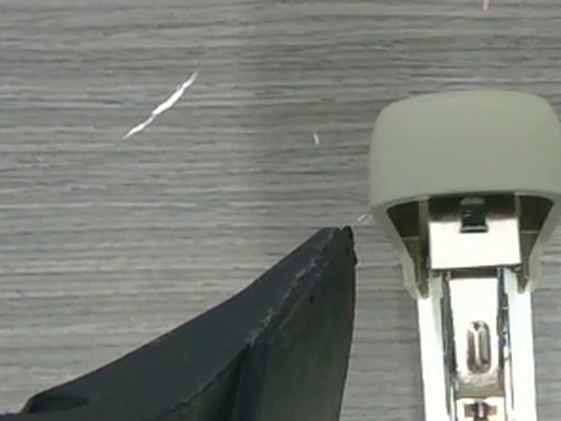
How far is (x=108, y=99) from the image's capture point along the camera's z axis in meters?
0.234

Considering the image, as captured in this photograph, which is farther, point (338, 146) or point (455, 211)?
point (338, 146)

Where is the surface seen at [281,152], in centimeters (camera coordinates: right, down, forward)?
(0.1, -1.6, 22.6)

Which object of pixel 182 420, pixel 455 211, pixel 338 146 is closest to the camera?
pixel 182 420

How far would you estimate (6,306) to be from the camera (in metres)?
0.248

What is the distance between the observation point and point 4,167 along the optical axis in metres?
0.242

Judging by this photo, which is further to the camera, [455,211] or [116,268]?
[116,268]

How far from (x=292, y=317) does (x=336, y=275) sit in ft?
0.096

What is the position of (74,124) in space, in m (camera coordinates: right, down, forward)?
(-0.053, -0.024, 0.237)

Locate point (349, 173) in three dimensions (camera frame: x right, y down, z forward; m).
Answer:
(0.019, -0.010, 0.223)

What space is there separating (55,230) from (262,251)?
0.056 metres

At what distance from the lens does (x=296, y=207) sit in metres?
0.227

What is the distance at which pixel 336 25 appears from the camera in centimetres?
21.8

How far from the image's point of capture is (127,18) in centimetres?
23.0

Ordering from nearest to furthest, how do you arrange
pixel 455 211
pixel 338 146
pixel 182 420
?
pixel 182 420 → pixel 455 211 → pixel 338 146

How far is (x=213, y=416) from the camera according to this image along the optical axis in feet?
0.260

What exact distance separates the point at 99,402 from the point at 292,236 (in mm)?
150

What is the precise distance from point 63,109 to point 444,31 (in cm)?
10.4

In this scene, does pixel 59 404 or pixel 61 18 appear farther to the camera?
pixel 61 18

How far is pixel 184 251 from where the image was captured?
0.235 metres

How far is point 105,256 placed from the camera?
24.0 centimetres

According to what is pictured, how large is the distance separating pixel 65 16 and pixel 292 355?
0.511 ft

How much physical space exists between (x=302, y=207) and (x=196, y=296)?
0.038 meters
